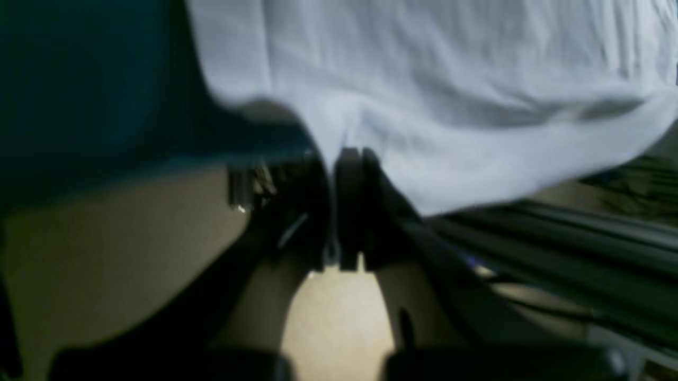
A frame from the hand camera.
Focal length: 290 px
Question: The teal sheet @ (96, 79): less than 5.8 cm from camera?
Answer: No.

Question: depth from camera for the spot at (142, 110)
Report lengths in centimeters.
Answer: 11.9

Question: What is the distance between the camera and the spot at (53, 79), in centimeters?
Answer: 10.4

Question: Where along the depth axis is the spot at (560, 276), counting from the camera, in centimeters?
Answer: 23.9

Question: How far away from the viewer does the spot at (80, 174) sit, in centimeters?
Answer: 11.4

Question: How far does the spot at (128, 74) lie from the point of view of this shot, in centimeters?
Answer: 11.4

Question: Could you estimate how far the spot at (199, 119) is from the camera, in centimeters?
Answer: 12.9

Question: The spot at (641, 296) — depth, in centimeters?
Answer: 19.8

